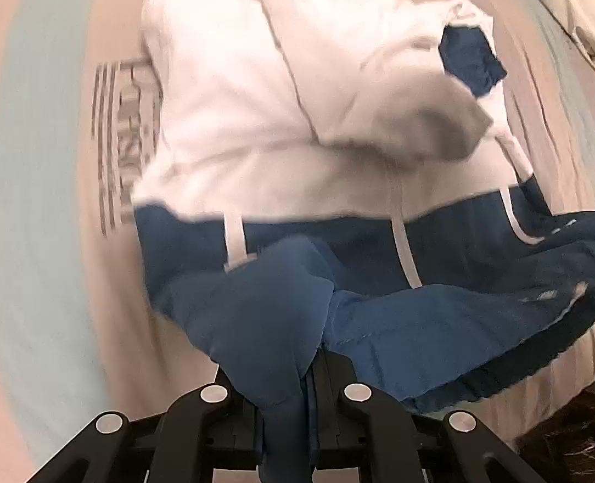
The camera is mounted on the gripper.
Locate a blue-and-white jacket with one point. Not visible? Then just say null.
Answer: (x=287, y=197)
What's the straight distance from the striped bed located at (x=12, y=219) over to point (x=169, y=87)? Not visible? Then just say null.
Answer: 22.2 centimetres
